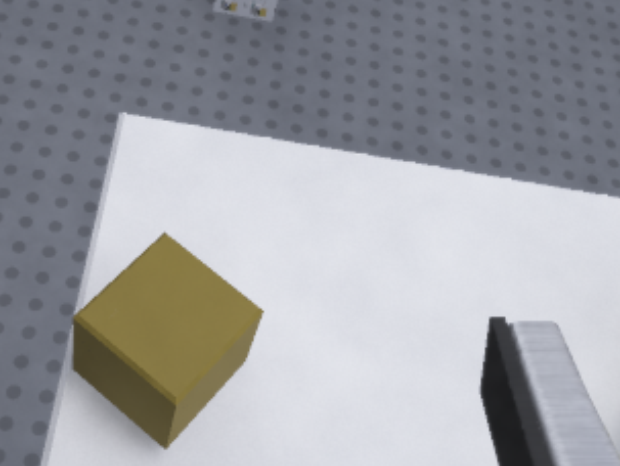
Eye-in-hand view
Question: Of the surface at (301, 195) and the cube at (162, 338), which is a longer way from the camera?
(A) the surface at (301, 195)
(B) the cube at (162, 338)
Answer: A

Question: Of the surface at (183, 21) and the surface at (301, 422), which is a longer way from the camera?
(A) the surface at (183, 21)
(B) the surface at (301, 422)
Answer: A

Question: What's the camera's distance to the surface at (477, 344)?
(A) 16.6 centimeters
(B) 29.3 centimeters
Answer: B

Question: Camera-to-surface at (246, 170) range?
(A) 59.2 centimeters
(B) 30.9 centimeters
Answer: B

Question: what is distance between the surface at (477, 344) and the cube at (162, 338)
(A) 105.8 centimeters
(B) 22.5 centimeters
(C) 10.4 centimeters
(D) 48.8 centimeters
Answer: C

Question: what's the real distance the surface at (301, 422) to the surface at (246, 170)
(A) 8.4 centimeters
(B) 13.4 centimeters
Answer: A

